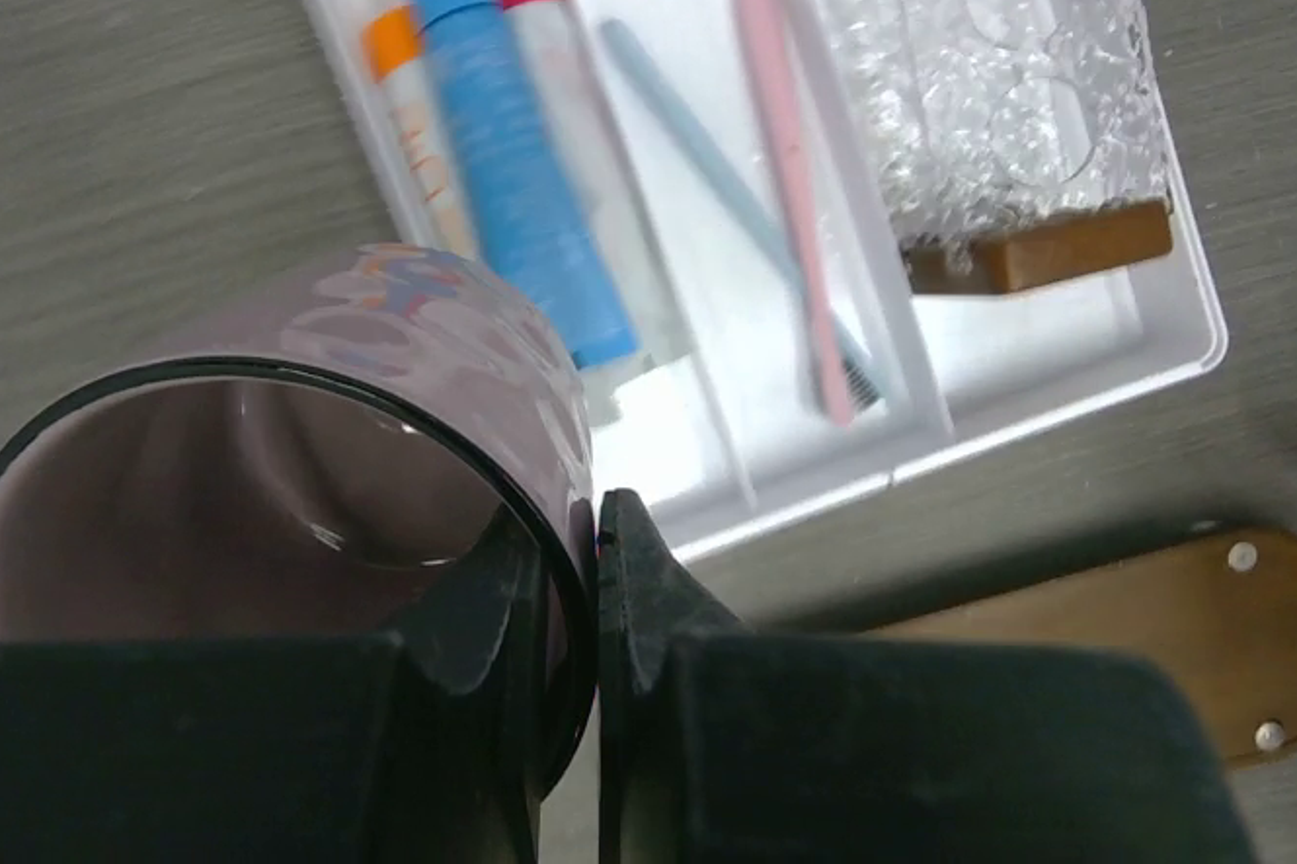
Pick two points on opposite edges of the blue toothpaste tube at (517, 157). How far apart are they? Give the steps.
Actual size ≈ 3.3 cm
Edge pixels: (462, 179), (553, 143)
Size in the image = √((553 − 462)² + (179 − 143)²) = 98 px
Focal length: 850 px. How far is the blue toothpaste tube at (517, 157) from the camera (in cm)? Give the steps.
Depth = focal length × actual size ÷ size in the image = 850 × 3.3 ÷ 98 = 28.6 cm
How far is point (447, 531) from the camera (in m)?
0.168
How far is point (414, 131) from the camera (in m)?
0.296
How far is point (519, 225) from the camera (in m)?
0.283
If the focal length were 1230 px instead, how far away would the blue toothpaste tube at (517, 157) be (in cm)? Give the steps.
Depth = focal length × actual size ÷ size in the image = 1230 × 3.3 ÷ 98 = 41.4 cm
